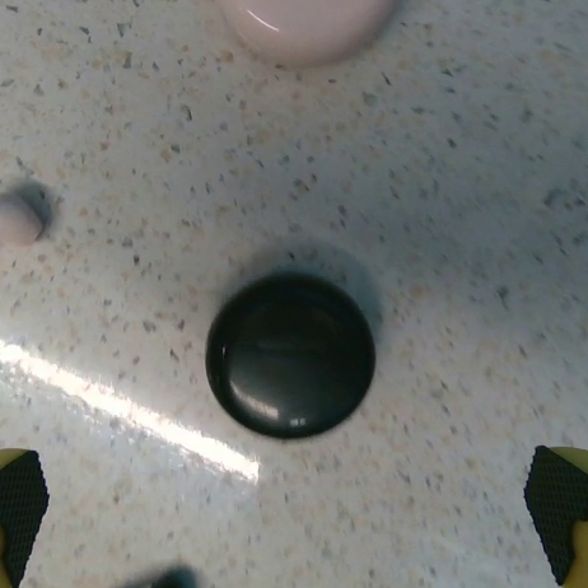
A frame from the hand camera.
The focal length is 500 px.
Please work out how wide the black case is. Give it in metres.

Around 0.047 metres across.

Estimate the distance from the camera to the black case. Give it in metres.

Estimated at 0.137 metres.

